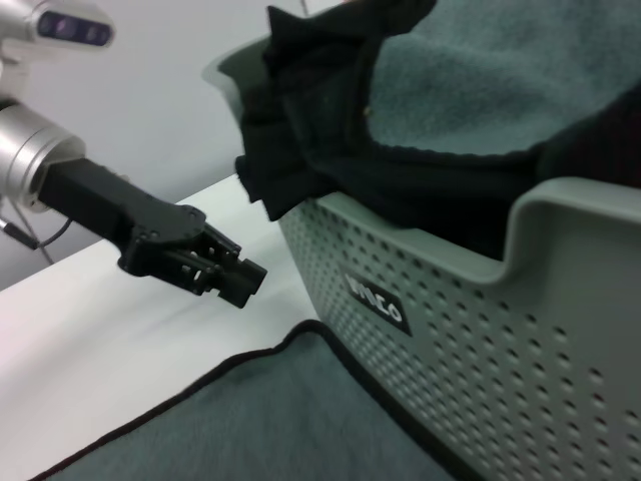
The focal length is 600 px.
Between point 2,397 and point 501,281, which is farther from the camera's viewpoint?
point 2,397

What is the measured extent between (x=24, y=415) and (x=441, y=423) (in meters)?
0.333

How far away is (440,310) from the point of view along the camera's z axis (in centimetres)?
22.8

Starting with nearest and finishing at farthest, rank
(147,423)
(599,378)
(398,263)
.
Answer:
(599,378), (398,263), (147,423)

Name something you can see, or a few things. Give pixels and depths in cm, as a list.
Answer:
- towel (269, 420): 37.8 cm
- storage box (521, 332): 19.5 cm

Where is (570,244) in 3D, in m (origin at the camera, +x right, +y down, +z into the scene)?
(0.062, 0.001, 0.156)

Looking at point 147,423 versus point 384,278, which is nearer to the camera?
point 384,278

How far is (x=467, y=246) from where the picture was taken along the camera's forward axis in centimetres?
20.6

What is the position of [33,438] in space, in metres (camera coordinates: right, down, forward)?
(-0.210, 0.140, 0.438)

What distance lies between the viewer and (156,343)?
0.492 metres

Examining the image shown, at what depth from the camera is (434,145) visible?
0.753 ft

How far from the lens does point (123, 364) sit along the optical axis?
0.481 metres

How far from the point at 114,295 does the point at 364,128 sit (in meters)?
0.404

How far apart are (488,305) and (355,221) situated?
65mm

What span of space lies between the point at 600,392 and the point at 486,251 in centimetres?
5.4

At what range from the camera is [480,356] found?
22.4 cm

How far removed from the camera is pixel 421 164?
21.9 centimetres

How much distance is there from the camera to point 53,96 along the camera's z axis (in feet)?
2.130
